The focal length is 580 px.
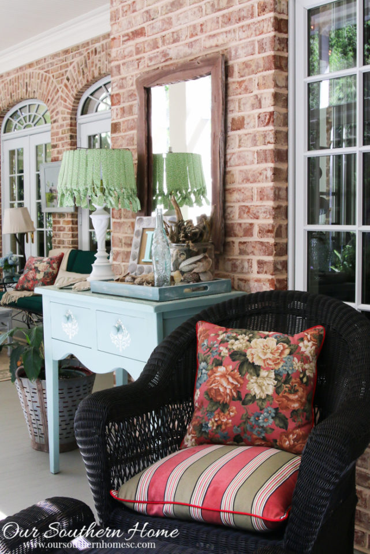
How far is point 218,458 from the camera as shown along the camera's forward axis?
167 centimetres

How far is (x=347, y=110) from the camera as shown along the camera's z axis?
2.32 m

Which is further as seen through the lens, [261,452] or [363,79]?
[363,79]

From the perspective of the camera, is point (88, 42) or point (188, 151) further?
point (88, 42)

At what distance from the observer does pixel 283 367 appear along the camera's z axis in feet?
6.01

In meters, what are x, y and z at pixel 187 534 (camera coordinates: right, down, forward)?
(0.01, 0.67, 1.51)

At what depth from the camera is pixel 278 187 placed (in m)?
2.52

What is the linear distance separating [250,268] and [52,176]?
494 centimetres

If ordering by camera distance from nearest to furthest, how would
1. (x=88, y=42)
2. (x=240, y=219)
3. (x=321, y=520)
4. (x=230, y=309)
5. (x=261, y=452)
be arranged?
(x=321, y=520)
(x=261, y=452)
(x=230, y=309)
(x=240, y=219)
(x=88, y=42)

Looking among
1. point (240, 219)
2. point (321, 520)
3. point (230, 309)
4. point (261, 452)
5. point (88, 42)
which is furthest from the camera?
point (88, 42)

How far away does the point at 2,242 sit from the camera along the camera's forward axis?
8320 mm

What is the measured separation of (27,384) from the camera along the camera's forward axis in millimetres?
3238

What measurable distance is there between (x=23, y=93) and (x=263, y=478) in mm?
6931

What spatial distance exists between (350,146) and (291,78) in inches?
17.0

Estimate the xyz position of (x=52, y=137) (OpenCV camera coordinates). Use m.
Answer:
(-1.60, -1.69, 6.96)

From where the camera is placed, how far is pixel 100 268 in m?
2.97

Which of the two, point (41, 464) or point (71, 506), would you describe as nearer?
point (71, 506)

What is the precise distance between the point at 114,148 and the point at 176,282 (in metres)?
1.18

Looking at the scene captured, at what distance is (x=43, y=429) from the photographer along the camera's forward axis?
3.26 metres

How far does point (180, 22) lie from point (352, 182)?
4.11 feet

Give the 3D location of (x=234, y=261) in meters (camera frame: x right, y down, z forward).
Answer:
(0.23, -0.07, 2.72)

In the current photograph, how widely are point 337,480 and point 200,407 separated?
0.62 metres

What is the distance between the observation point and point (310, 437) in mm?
1429
